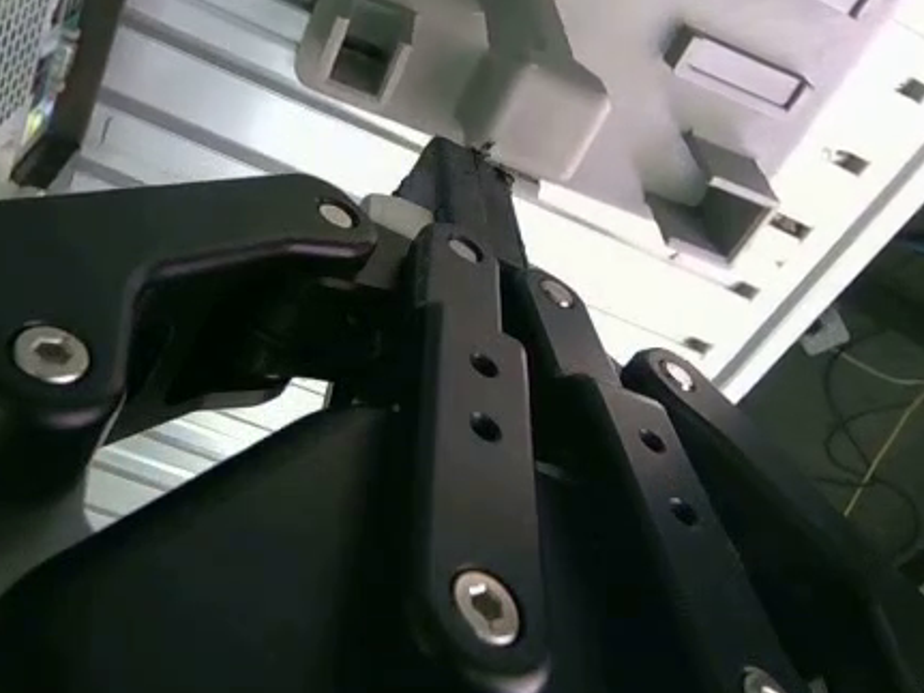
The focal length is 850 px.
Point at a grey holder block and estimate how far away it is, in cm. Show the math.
Position in the image: (712, 228)
Opposite edges: (681, 251), (742, 155)
Span in the image = sqrt((742 - 681)^2 + (251 - 155)^2) = 114 px
Physical span: about 5.0 cm
Depth = focal length * physical span / span in the image = 850 * 5.0 / 114 = 37.3 cm
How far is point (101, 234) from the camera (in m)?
0.09
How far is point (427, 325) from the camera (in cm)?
9.8
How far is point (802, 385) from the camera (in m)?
1.50
